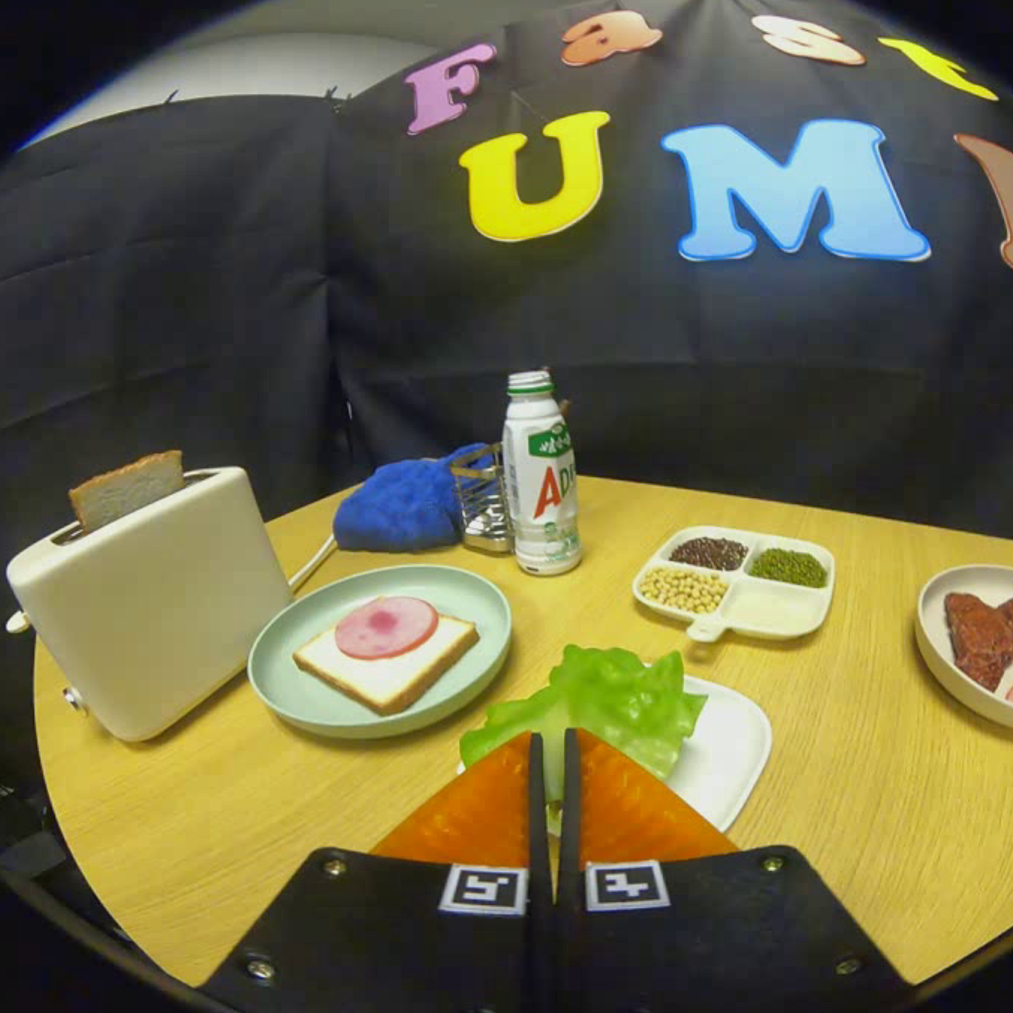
which is nearer, the drink bottle or the wooden bench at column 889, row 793 the wooden bench
How far should the jaws open to grab the drink bottle? 6.8 cm
Depth to the white tray, please. 23.7 cm
How far from the drink bottle at column 539, row 475 is the white tray at column 726, row 756? 29.8 cm
